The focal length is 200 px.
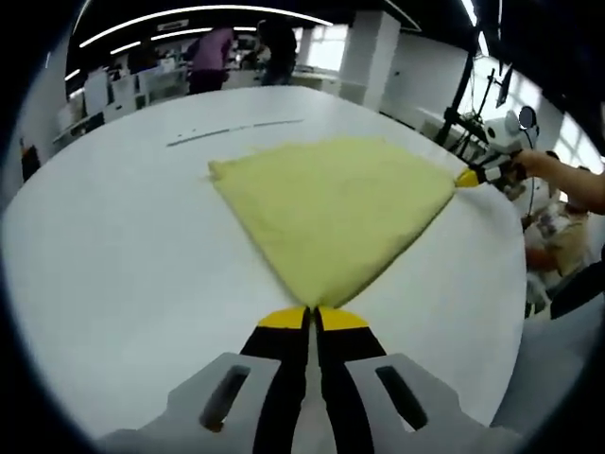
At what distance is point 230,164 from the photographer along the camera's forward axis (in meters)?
0.242

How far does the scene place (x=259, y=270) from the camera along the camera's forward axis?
150 millimetres

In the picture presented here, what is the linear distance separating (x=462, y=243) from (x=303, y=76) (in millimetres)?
3012

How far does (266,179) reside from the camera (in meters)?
0.226

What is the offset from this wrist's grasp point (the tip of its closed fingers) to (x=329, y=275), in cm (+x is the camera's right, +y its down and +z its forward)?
(1.6, -1.1, 2.1)

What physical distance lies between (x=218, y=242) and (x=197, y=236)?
0.023 m

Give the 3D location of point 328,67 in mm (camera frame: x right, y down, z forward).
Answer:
(434, -3816, 3867)

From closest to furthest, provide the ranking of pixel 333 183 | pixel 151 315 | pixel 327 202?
pixel 151 315 < pixel 327 202 < pixel 333 183

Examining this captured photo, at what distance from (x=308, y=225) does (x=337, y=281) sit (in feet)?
0.194

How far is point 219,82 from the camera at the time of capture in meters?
1.418

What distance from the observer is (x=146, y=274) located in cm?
12.1

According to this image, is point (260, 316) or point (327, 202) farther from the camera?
point (327, 202)

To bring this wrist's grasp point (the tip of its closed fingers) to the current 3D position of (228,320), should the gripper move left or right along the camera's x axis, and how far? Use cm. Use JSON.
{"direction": "left", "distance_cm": 5.3}

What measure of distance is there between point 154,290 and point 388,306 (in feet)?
0.608

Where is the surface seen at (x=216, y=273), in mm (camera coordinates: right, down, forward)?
(-73, 40, 140)

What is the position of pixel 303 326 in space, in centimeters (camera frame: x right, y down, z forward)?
(-0.3, 5.1, 8.8)

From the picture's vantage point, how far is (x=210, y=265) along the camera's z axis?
0.472 feet

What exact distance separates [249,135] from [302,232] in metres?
0.250

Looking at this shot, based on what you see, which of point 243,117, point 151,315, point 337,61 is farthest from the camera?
point 337,61

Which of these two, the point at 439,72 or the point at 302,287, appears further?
the point at 439,72

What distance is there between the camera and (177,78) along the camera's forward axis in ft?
4.191

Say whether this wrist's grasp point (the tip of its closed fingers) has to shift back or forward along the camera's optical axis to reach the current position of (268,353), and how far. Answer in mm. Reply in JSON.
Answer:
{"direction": "back", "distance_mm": 59}

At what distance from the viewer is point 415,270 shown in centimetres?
16.9

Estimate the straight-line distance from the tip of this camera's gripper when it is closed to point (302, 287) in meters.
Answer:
0.014

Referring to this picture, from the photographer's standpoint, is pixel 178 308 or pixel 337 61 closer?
pixel 178 308

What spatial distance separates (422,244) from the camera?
7.69 inches

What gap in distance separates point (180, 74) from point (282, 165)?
2.149 metres
